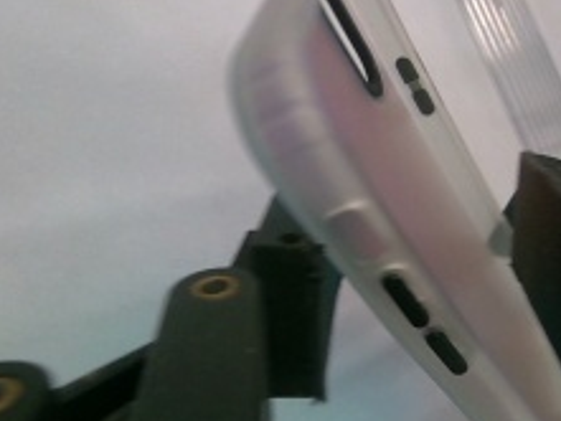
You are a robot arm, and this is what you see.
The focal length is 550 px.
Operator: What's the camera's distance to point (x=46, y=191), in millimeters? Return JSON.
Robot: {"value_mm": 173}
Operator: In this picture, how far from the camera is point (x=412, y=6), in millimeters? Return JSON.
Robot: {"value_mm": 301}
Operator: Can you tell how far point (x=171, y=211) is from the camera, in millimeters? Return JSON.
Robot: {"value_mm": 192}
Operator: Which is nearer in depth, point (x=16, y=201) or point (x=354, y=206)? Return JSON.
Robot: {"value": "point (x=354, y=206)"}
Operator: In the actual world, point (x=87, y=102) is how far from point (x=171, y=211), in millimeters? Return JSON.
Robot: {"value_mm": 44}
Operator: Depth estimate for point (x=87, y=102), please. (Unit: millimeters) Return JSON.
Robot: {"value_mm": 187}
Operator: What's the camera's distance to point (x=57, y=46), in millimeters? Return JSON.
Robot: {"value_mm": 188}
